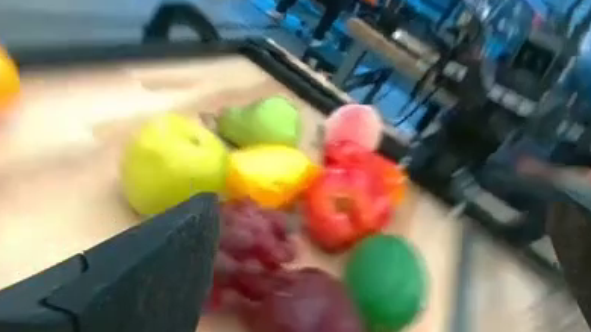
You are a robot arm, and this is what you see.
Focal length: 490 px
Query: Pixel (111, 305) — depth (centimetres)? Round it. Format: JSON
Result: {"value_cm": 7}
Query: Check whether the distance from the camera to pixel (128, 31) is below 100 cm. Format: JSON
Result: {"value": false}
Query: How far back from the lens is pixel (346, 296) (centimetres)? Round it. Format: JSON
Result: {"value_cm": 31}
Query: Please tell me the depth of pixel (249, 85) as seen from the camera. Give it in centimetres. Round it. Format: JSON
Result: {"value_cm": 69}
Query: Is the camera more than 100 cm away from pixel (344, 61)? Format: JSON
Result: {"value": true}
